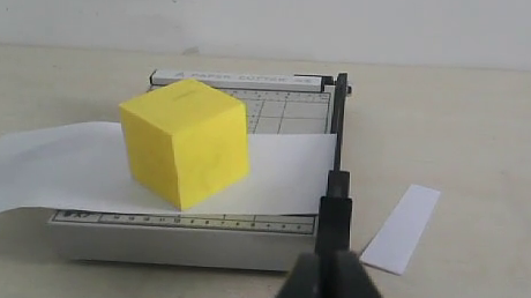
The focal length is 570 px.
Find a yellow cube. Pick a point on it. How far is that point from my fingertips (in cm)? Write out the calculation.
Where the fingertips would meet: at (327, 292), depth ~ 12.0 cm
Yellow cube: at (184, 141), depth ~ 36.1 cm
Ahead = object depth - fingertip depth = 36.1 - 12.0 = 24.1 cm
Right of the fingertips ~ -9.2 cm
Down from the fingertips ~ -3.2 cm
Straight-line distance = sqrt(ahead**2 + right**2 + down**2) = sqrt(24.1**2 + (-9.2)**2 + (-3.2)**2) = 26.0 cm
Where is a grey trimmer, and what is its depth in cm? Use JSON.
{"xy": [181, 237], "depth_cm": 37.3}
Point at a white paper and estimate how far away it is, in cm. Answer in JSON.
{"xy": [43, 168], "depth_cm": 42.1}
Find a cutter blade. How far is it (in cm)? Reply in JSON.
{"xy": [336, 191], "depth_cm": 35.7}
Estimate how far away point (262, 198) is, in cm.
39.8
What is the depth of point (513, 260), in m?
0.401
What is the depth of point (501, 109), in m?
0.591
